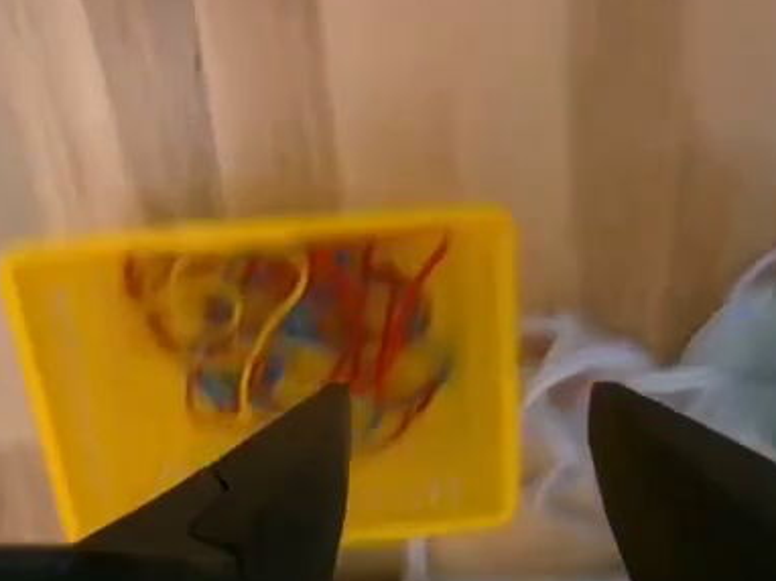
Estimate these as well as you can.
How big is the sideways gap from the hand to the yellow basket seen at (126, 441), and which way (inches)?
4.7 in left or so.
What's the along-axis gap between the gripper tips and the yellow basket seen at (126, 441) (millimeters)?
114 mm.
